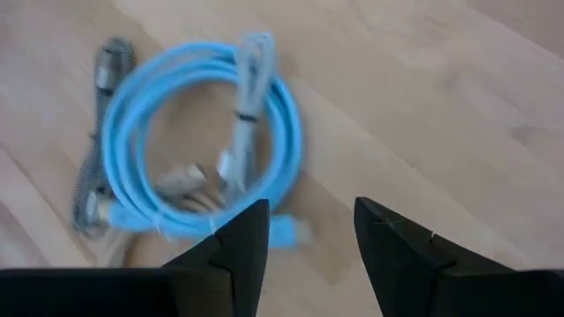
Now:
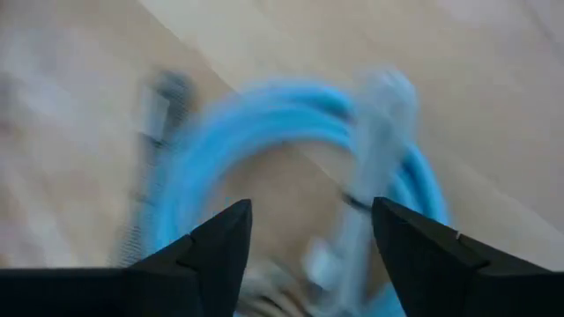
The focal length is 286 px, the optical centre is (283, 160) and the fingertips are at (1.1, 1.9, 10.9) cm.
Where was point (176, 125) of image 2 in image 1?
[123, 78]
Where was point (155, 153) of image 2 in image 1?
[107, 100]
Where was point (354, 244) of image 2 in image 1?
[241, 147]
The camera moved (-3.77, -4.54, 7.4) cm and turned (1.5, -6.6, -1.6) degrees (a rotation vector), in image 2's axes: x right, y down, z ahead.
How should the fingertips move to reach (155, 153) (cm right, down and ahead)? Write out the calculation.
In image 1: (107, 100)
Lens distortion: small
Corrected for the turn = (107, 100) rotated by (-1.5, 6.6, 1.6) degrees = (152, 107)
Disparity in y = 107 - 153 = -46 px
Pixels from centre = 107 - 160 = -53 px
Depth = (focal length × move down - pixels from centre × move ahead) / disparity = (286 × (-4.54) - (-53) × 7.4) / (-46) = (-1298.44 - (-392.2)) / (-46) = -906.24 / (-46) = 19.7 cm
Right of the camera = (x - centre x) × depth / focal length = (155 - 283) × 19.7 / 286 = -8.8 cm
Down from the camera = (y - centre y) × depth / focal length = (153 - 160) × 19.7 / 286 = -0.5 cm
Offset = (right, down, depth) - fingertips = (-8.8, -0.5, 19.7) - (1.1, 1.9, 10.9) = (-9.9, -2.4, 8.8) cm
Is that point where the fingertips would close? no
